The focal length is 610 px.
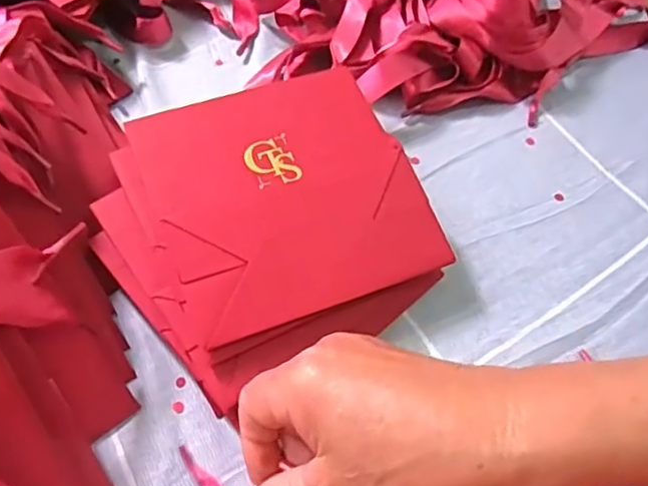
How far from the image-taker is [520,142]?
40.8cm

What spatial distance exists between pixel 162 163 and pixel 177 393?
0.12m

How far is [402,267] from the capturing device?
319 mm

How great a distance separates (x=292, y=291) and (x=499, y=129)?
0.20m

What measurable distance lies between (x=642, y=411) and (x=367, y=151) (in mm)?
186

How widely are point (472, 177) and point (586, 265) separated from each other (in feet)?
0.28

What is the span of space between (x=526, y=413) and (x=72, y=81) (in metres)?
0.33

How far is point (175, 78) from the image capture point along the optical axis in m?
0.44

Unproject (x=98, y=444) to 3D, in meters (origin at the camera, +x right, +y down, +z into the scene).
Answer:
(-0.111, 0.099, 0.293)

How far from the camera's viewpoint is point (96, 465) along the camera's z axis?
27.5 centimetres

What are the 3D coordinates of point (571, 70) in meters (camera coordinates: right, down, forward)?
(0.178, -0.125, 0.453)

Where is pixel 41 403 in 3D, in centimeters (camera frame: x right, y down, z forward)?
(-12.2, 6.9, 25.5)

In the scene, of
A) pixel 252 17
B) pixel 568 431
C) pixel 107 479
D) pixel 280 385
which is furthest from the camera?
pixel 252 17

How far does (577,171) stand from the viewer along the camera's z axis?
398 mm

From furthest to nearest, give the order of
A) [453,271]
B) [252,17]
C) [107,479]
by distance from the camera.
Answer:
[252,17] > [453,271] > [107,479]

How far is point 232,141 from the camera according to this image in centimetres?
33.9

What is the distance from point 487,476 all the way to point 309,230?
0.15 metres

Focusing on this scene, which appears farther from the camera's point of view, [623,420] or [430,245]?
[430,245]

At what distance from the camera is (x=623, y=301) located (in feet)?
1.14

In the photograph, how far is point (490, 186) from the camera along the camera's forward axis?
0.39 metres

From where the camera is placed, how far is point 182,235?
0.974 feet

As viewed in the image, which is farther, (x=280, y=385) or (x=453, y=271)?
(x=453, y=271)

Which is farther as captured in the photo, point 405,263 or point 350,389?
point 405,263
